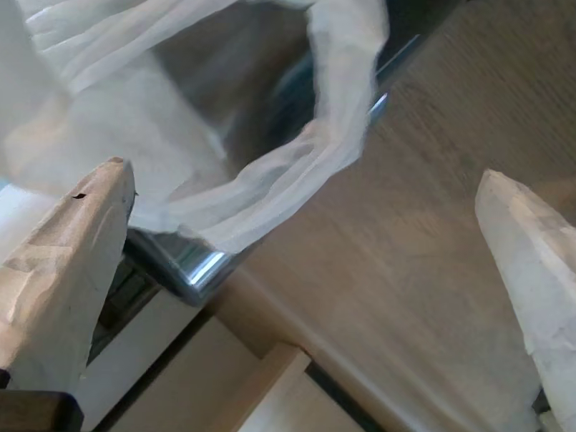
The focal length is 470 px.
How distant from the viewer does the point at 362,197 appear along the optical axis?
748 millimetres

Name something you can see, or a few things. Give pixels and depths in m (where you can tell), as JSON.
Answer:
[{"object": "steel bin", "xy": [174, 264], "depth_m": 0.407}, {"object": "trash bag", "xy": [146, 86]}]

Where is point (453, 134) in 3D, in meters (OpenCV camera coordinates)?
(0.184, -0.091, 0.533)

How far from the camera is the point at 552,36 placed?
0.396 m

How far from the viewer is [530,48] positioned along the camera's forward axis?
41.4 cm

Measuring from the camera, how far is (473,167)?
1.804ft

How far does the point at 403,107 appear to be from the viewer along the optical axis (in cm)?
55.1

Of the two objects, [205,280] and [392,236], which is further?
[392,236]

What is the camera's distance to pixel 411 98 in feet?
1.756

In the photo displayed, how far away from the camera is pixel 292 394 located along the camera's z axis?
6.065 ft

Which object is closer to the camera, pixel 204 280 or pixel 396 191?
pixel 204 280

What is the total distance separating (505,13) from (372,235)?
0.467m

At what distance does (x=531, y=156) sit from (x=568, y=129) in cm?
5.0

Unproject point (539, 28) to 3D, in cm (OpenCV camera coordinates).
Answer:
(20.9, -15.8, 39.8)

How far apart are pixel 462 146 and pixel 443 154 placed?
29mm

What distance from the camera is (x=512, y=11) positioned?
0.400m

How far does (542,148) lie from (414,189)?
0.195m

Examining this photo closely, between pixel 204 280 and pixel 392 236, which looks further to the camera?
pixel 392 236
